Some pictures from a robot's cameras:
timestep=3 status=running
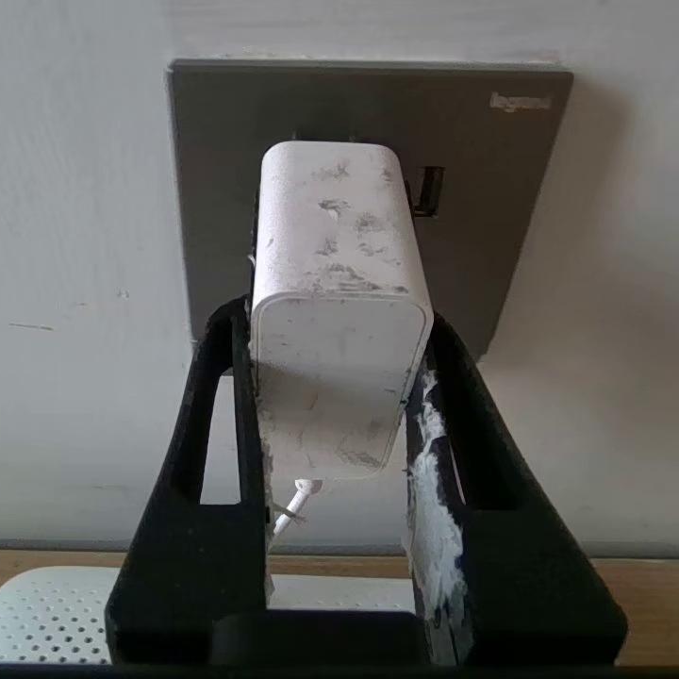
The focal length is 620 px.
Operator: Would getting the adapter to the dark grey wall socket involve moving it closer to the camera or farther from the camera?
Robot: farther
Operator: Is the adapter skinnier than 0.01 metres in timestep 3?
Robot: No.
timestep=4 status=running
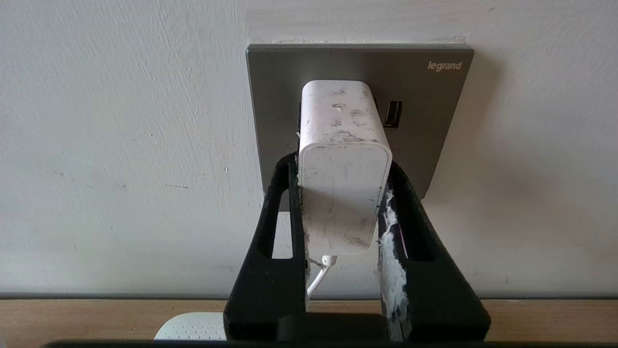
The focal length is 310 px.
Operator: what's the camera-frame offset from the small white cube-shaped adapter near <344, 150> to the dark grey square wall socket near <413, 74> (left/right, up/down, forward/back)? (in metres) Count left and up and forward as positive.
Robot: (-0.033, +0.036, +0.033)
